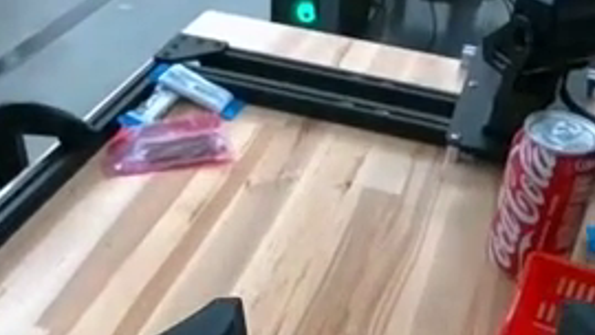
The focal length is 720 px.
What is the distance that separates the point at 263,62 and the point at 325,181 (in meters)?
0.200

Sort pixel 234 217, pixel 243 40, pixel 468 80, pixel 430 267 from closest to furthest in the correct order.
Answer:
1. pixel 430 267
2. pixel 234 217
3. pixel 468 80
4. pixel 243 40

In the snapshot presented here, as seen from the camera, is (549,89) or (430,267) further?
(549,89)

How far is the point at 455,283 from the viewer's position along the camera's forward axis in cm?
54.1

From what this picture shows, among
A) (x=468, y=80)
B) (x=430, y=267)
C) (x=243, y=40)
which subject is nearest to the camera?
(x=430, y=267)

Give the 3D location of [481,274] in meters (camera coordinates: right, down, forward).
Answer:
(0.145, 0.085, 0.551)

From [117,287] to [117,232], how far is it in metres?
0.061

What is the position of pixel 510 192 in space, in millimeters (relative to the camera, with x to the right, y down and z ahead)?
(156, 19, 515)

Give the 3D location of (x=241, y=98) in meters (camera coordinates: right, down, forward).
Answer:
(-0.057, -0.070, 0.751)

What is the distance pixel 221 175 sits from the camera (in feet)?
2.127

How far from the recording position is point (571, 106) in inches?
25.76

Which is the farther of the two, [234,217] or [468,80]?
[468,80]

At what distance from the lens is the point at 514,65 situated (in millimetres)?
623

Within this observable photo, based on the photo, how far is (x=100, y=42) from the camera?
2771 mm

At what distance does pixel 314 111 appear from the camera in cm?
72.9

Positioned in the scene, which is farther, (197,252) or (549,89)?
(549,89)

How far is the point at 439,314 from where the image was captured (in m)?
0.515

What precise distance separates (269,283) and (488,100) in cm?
31.3

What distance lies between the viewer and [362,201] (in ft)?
2.037

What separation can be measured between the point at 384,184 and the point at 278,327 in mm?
193

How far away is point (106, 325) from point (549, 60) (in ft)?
1.360

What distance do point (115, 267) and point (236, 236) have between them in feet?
0.317

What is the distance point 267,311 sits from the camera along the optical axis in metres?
0.515
